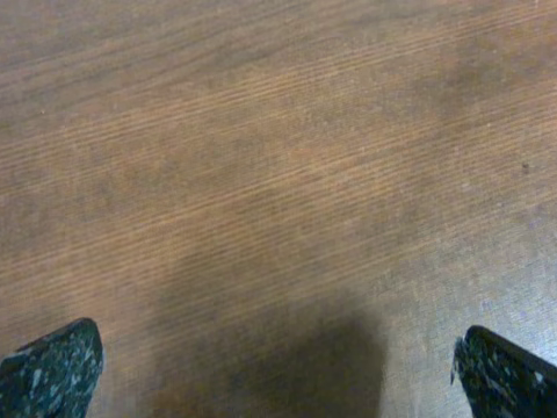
pixel [59, 242] z distance from camera = 130 mm
camera depth of pixel [457, 374] = 113 mm
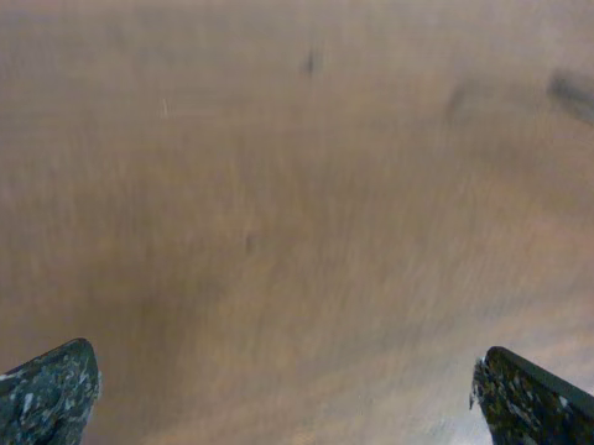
pixel [245, 157] z distance from camera = 216 mm
camera depth of pixel [95, 347] = 165 mm
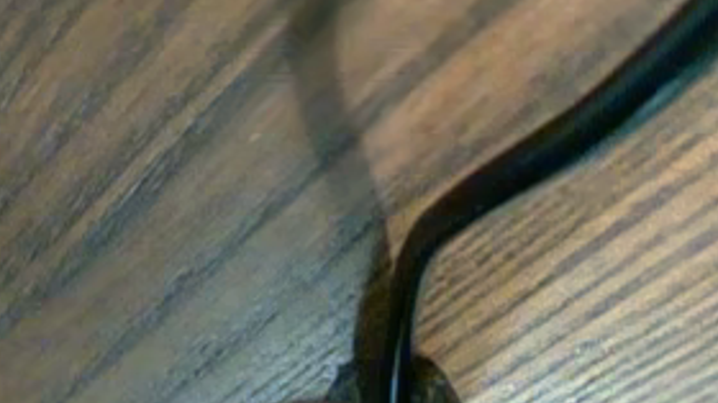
pixel [96, 355] z distance from camera = 108 mm
camera depth of pixel [132, 314] = 103 mm
